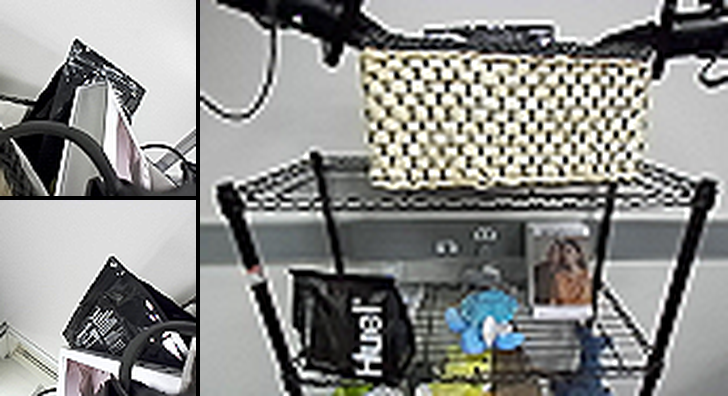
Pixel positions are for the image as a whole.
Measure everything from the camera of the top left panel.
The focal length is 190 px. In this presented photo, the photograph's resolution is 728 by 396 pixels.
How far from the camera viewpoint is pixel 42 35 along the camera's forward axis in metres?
0.441

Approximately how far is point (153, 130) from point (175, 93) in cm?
25.7

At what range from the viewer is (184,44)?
0.751 m

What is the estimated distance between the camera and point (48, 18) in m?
0.425

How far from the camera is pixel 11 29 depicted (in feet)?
1.300

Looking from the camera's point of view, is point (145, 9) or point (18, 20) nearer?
point (18, 20)

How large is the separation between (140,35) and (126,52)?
65 mm

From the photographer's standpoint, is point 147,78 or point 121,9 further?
point 147,78

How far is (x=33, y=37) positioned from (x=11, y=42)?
5.0 cm

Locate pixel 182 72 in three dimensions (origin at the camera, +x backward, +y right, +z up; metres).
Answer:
(-0.867, 0.344, 0.107)

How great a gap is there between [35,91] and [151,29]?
1.297 ft

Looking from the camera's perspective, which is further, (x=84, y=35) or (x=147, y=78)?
(x=147, y=78)

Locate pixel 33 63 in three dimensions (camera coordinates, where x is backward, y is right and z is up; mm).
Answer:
(-473, -164, 88)

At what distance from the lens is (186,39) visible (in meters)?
0.742

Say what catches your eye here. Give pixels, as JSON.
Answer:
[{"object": "shiny black pouch", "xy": [119, 80]}, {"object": "white box", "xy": [89, 130]}]

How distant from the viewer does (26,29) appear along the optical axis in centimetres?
41.4

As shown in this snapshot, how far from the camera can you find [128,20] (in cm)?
54.9

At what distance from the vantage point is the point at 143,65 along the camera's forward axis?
707mm
